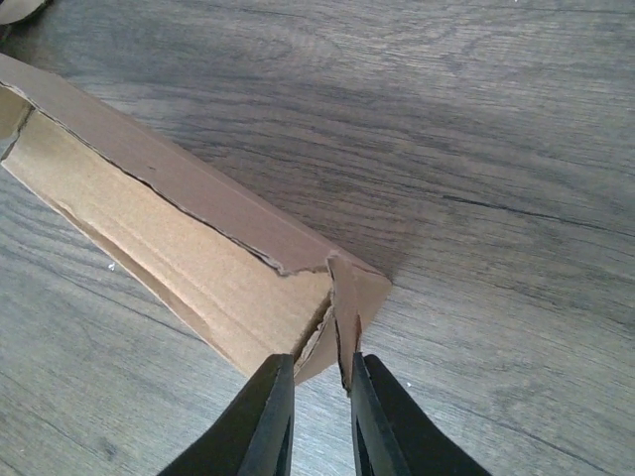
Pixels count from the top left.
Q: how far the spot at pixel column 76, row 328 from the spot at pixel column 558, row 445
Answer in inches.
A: 11.9 inches
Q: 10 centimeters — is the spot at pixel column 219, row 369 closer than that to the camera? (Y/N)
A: N
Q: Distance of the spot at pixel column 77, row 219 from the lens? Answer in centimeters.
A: 16.4 centimeters
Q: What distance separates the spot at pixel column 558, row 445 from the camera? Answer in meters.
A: 0.177 meters
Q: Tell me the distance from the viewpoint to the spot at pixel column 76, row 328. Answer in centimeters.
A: 27.7 centimeters
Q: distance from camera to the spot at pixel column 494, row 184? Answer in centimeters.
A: 20.2 centimeters
